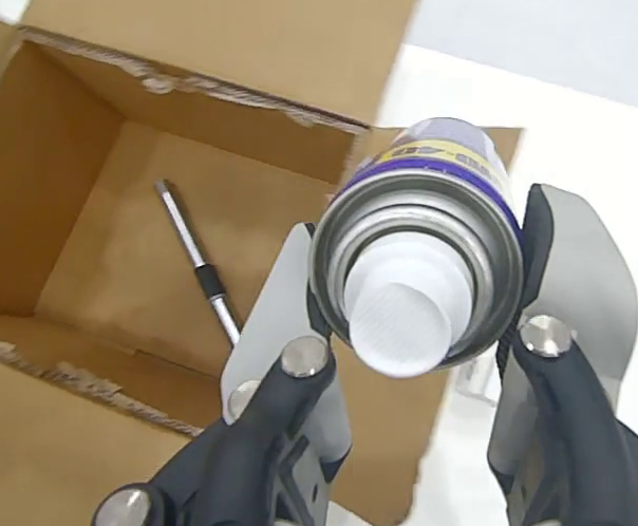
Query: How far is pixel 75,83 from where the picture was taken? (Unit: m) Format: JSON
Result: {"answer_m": 0.513}
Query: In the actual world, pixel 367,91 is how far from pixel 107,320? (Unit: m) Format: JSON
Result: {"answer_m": 0.334}
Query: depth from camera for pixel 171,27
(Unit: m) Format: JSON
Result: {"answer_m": 0.400}
